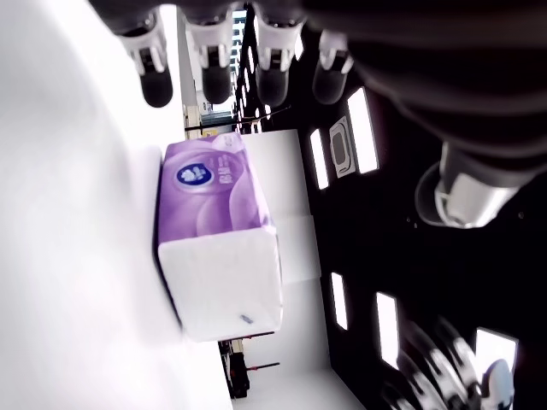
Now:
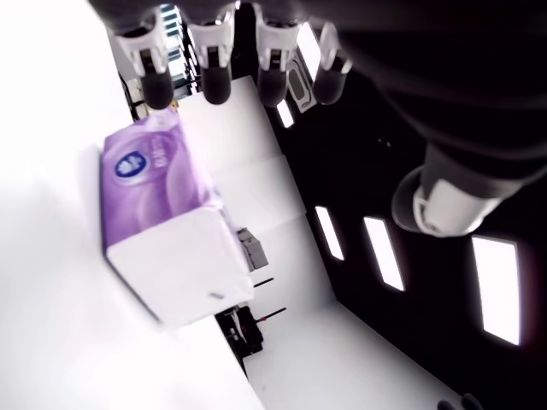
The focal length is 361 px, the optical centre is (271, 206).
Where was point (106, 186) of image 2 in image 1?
[165, 188]
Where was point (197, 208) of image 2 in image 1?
[256, 228]
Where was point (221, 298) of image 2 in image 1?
[250, 323]
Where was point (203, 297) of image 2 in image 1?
[234, 317]
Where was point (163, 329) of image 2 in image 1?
[184, 338]
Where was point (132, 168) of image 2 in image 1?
[195, 178]
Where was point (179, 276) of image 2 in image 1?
[218, 290]
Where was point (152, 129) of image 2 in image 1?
[219, 148]
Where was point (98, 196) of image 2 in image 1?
[155, 196]
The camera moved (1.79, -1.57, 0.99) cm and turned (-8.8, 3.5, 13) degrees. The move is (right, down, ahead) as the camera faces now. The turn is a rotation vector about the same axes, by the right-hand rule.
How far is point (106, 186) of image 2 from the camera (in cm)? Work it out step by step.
In image 1: (165, 188)
Lens distortion: too large to triangulate
Estimated depth ≈ 20.9 cm
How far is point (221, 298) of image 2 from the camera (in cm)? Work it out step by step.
In image 1: (250, 323)
Lens distortion: too large to triangulate
Estimated depth ≈ 23.9 cm
